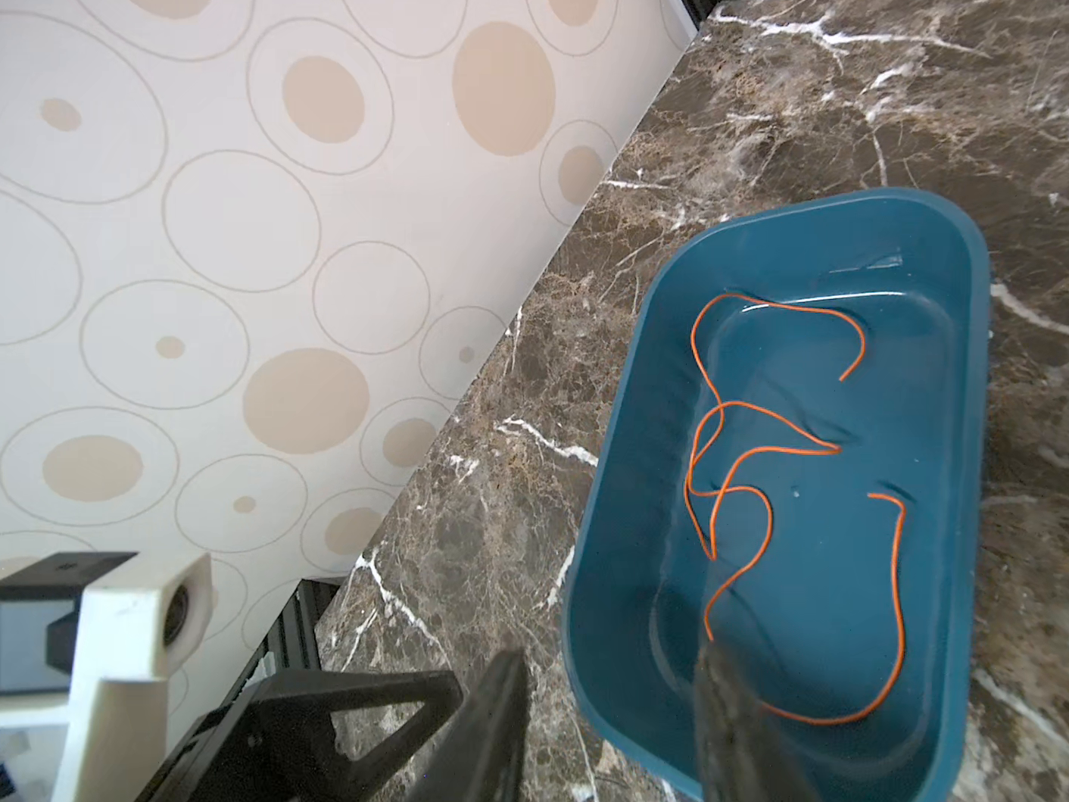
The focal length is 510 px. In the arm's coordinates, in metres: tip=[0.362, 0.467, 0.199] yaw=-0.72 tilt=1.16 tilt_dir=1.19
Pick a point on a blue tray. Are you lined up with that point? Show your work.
Blue tray: pixel (880, 254)
Spot straight below the gripper: (859, 704)
Gap right in the picture ≈ 0.066 m
Gap up in the picture ≈ 0.180 m
Picture right, in the arm's axes = (cos(yaw), sin(yaw)) = (cos(-0.72), sin(-0.72)) = (0.752, -0.659)
Picture up, in the arm's axes = (-sin(yaw), cos(yaw)) = (0.659, 0.752)
Move = gap right × picture right + gap up × picture up = 0.066 × (0.752, -0.659) + 0.180 × (0.659, 0.752) = (0.168, 0.092) m
Target = tip + move = (0.362, 0.467) + (0.168, 0.092) = (0.530, 0.559) m
Length of the move = √(0.168² + 0.092²) = 0.192 m
Lined up (within 0.02 m)? 0.192 ≥ 0.02, so no
